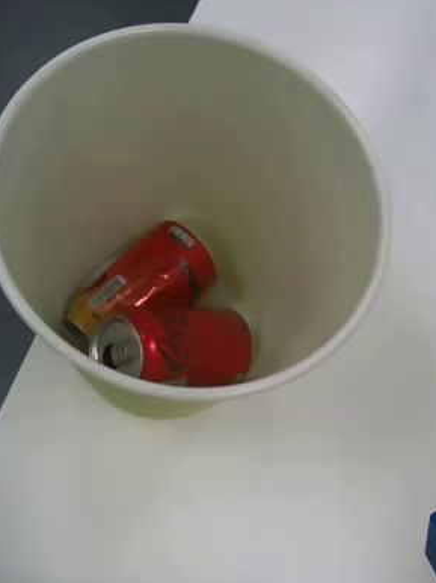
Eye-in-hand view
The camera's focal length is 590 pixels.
From the camera, how far is the green bin at [183, 200]?
approximately 49.5cm
At what distance from the camera does the surface at [132, 38] appear?
approximately 35.5cm
From the camera's point of view, is the surface at [2, 337] or the surface at [193, 180] farther away?
the surface at [2, 337]
What's the z-distance of the surface at [80, 181] from the camera?
approximately 41.2cm
How far is the green bin at [183, 200] to the surface at [2, 337]?
approximately 91.1cm
What's the distance from my viewpoint to the surface at [325, 423]?
approximately 52.2cm
